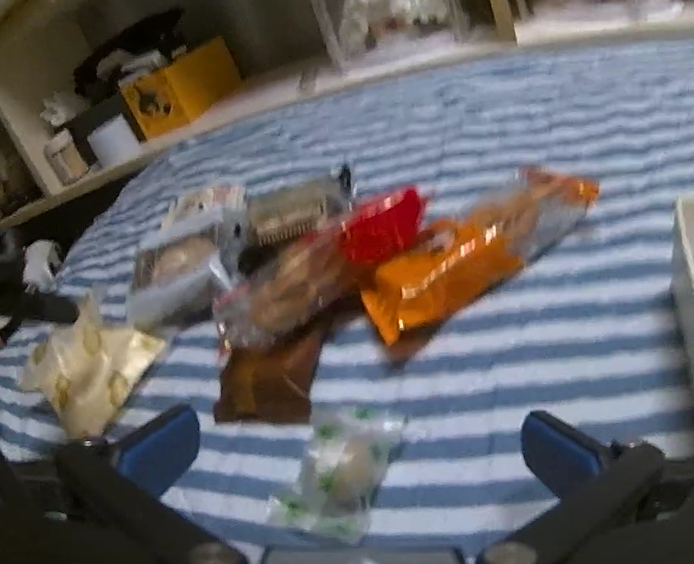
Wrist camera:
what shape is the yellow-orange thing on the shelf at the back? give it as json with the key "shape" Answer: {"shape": "box"}
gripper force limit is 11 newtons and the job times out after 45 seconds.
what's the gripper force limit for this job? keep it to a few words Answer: 11 newtons
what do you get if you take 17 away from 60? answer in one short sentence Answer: 60 minus 17 is 43.
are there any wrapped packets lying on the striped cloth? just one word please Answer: yes
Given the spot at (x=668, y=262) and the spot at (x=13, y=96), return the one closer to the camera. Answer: spot at (x=668, y=262)
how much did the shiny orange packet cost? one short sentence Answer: i can't tell what it cost from a photo.
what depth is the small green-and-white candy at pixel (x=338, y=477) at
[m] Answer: 0.180
